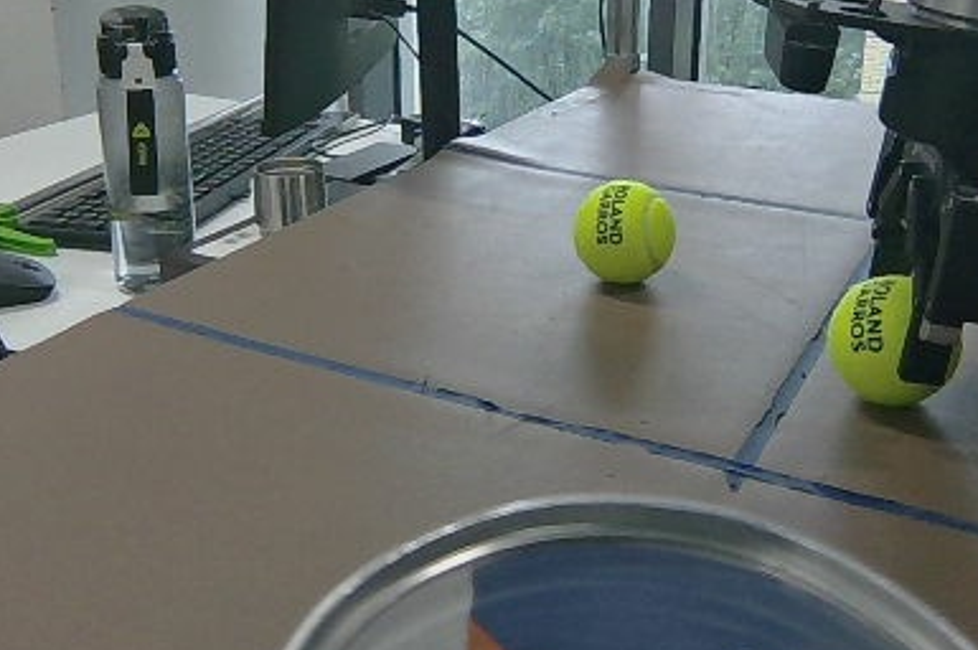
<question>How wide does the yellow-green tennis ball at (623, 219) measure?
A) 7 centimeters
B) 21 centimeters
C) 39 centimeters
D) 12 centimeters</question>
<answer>A) 7 centimeters</answer>
